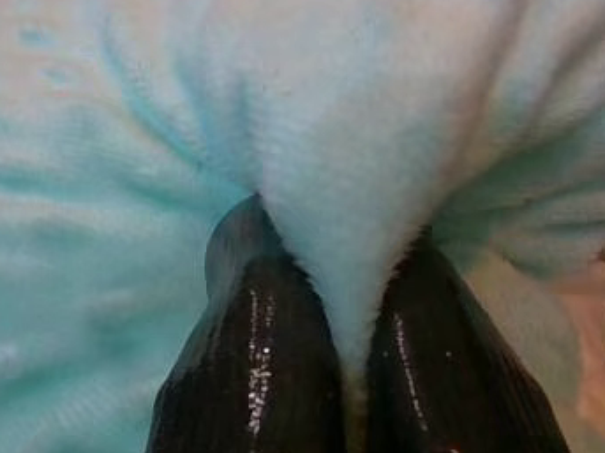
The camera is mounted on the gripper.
Input: Looking at this photo, what's the depth of the spot at (510,415), in millimetres?
Output: 66 mm.
Input: More than 100 mm between the camera and the spot at (265,415)? Return a boolean.
Output: False
Input: I'm trying to figure out if the spot at (374,348) or the spot at (157,302) is closer to the camera. Which?
Output: The spot at (374,348).
Input: Checking: how far is the spot at (194,36) from my camera right now, in millimetres?
Output: 103 mm.
Input: Next, the distance between the spot at (374,348) and the spot at (60,339). Give it in millimetres.
Output: 58 mm.
